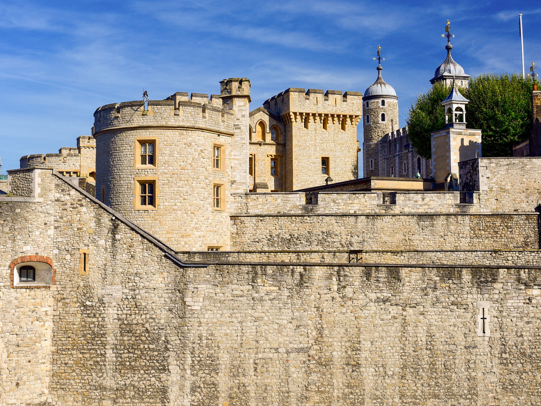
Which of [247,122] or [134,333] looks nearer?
[134,333]

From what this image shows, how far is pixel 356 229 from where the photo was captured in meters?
29.5

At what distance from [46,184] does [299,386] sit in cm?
1072

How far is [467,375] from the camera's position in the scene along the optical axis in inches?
929

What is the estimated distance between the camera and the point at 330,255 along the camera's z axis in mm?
28743

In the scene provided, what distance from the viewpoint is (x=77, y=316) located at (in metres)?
23.4

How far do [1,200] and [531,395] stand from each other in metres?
18.4

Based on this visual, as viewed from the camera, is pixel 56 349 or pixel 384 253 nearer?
pixel 56 349

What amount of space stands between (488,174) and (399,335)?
34.9 feet

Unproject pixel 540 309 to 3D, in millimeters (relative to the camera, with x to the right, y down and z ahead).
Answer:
(8874, 3493, 23748)

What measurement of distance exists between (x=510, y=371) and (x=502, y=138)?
2444 cm

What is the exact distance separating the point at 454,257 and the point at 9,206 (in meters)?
17.2

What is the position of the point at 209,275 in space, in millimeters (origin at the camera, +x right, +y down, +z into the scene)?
(-2015, 2352, 23179)

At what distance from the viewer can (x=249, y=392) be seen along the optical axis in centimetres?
2322

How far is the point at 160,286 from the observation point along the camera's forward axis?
76.1 feet

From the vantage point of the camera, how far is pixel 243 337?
23.2m

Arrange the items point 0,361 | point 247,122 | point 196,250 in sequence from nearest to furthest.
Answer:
point 0,361, point 196,250, point 247,122

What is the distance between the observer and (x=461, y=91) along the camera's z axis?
2086 inches

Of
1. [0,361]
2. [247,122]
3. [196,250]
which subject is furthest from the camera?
[247,122]

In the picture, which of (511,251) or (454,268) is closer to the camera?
(454,268)

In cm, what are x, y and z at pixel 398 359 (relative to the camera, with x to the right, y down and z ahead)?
(415, 510, 2346)

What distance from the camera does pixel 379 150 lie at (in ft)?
244

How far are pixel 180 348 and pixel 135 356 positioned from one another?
59.2 inches
